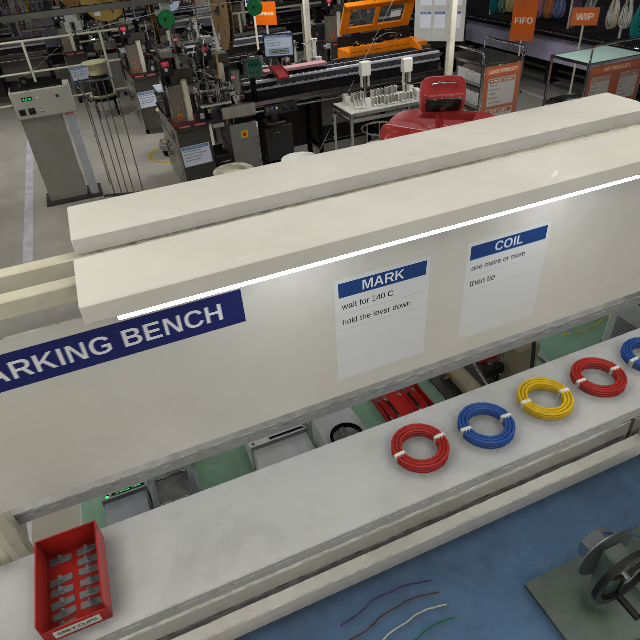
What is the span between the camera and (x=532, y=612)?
1.553m

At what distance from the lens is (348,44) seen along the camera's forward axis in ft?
22.529

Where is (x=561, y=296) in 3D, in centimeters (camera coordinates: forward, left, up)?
(133.6, -58.1, 5.7)

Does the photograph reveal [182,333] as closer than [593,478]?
Yes

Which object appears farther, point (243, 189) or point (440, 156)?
point (440, 156)

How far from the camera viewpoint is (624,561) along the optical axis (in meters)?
1.333

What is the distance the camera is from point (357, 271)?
1.049 meters

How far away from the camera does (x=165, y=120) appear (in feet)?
20.052

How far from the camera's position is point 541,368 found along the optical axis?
1417mm

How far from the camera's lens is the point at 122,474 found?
4.032 feet

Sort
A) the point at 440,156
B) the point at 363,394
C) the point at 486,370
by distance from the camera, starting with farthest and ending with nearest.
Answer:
the point at 486,370
the point at 363,394
the point at 440,156

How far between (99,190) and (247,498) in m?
6.081

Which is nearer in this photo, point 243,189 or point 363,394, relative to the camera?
point 243,189

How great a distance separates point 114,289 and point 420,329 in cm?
67.2

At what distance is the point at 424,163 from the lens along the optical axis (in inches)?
42.05

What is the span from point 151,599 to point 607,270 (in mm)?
1234

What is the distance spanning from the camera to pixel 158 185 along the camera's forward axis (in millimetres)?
6483

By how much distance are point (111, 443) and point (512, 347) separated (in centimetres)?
105.4

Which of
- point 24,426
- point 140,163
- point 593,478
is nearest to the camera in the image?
point 24,426

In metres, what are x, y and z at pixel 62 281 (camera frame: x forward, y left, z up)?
(0.839, 0.389, 0.058)

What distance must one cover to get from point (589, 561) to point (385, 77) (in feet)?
20.662

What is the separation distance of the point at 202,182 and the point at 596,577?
1397mm

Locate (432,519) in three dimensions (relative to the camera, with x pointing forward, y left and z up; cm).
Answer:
(181.0, -36.7, -65.1)
